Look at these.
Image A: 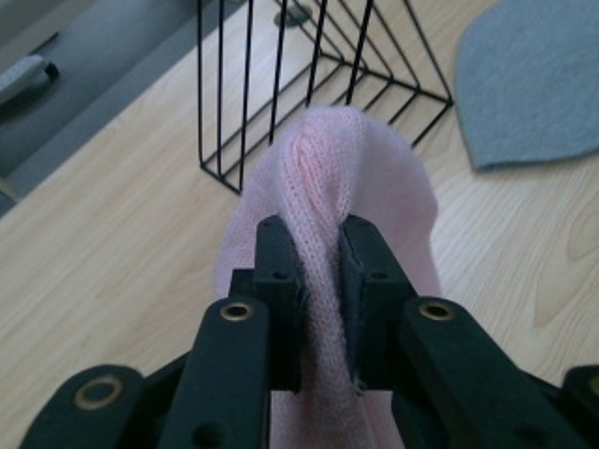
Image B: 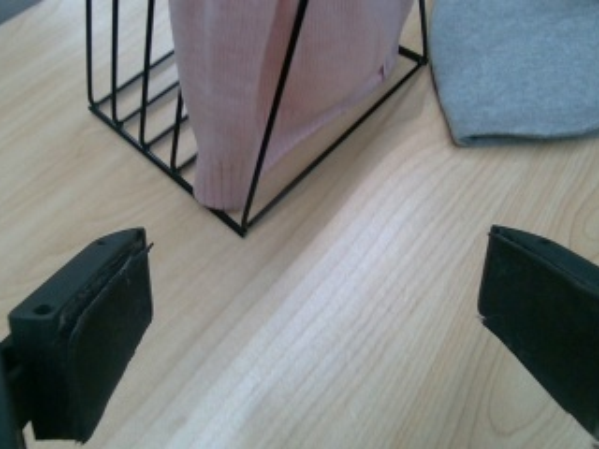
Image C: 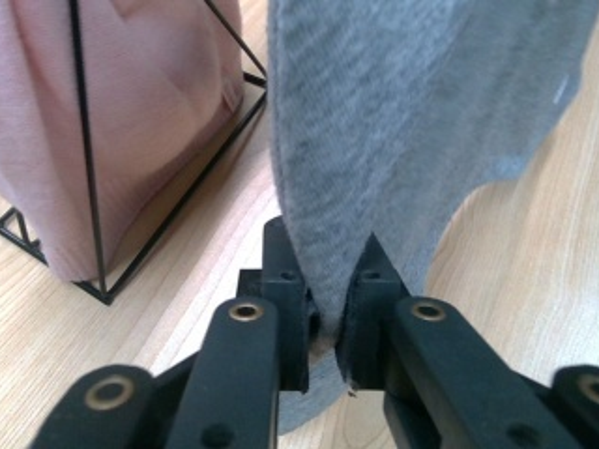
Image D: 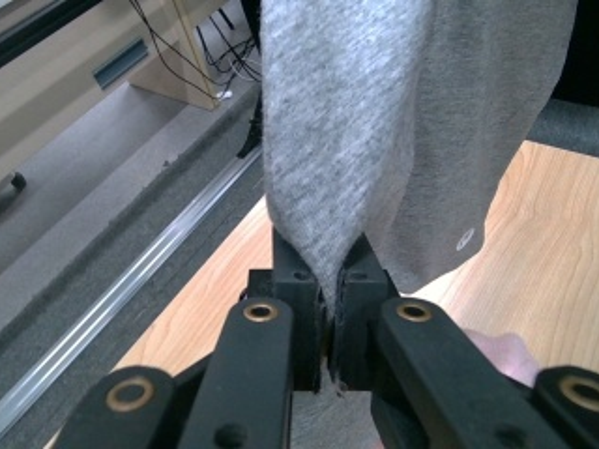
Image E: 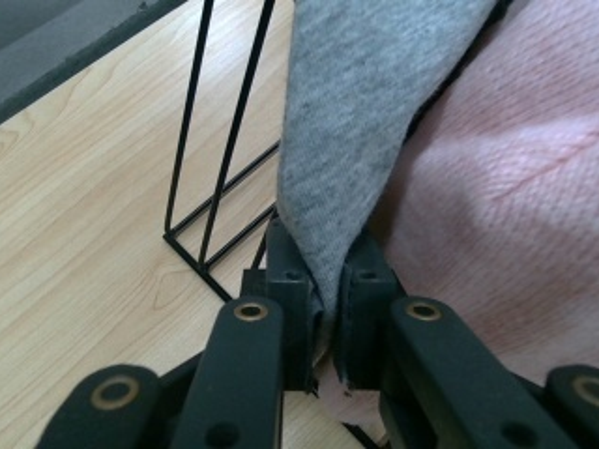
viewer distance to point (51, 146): 26.4 centimetres.
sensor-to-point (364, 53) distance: 7.3 centimetres.
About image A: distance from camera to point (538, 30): 40.5 centimetres.
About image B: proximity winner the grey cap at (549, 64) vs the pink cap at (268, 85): The pink cap.
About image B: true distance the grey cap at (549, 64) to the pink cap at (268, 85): 22.7 centimetres.
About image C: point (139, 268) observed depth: 23.8 centimetres.
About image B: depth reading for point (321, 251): 22.7 centimetres.
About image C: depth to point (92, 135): 17.1 centimetres.
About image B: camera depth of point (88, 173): 25.7 centimetres.
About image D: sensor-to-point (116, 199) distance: 141.7 centimetres.
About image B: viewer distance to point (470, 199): 24.3 centimetres.
